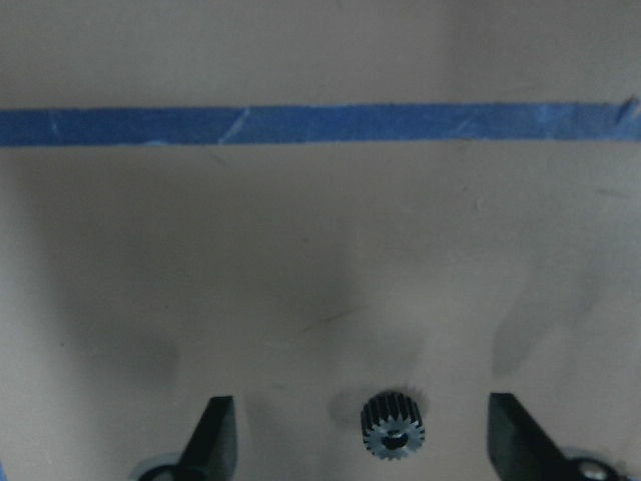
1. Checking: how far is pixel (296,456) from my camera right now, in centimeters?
Somewhere near 18 centimeters.
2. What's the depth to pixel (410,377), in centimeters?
Roughly 16 centimeters.
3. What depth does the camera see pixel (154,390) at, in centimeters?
I'd estimate 16 centimeters.
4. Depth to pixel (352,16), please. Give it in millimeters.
About 116 millimeters from the camera.
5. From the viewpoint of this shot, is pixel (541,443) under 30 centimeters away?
yes
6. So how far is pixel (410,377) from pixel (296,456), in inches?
It comes to 2 inches.
